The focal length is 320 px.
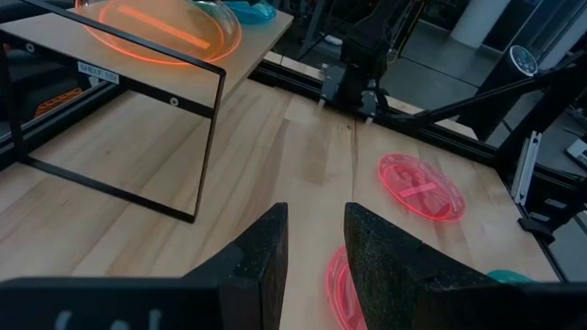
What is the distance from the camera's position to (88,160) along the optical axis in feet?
1.228

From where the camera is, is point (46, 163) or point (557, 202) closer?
point (46, 163)

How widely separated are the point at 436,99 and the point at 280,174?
11.068ft

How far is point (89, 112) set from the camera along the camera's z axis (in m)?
0.432

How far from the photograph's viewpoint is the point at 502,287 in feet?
0.128

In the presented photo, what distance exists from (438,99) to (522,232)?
318.8cm

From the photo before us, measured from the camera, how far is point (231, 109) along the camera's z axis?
0.560 metres

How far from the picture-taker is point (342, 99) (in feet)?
2.220

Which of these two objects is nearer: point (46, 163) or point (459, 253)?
point (46, 163)

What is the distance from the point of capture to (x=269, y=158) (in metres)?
0.488

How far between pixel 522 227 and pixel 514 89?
262mm

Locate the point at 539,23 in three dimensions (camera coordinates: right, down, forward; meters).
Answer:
(3.666, -2.121, 4.733)

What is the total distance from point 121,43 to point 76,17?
42 mm

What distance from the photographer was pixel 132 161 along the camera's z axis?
395 mm

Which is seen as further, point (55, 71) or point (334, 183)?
point (55, 71)

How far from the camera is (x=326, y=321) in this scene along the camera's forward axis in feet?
1.031

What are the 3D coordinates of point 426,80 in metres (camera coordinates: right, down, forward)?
(1.583, -1.009, 3.792)

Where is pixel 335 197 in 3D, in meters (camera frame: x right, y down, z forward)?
(0.061, 0.047, 0.464)

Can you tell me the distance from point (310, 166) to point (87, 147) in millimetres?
303

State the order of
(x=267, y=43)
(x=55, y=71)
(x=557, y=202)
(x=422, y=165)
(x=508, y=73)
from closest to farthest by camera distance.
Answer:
(x=267, y=43) → (x=422, y=165) → (x=557, y=202) → (x=55, y=71) → (x=508, y=73)

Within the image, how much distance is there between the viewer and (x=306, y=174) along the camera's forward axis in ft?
1.587

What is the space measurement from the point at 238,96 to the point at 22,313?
59.5cm

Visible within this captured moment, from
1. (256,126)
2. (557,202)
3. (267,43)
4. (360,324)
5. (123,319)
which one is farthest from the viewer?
(557,202)
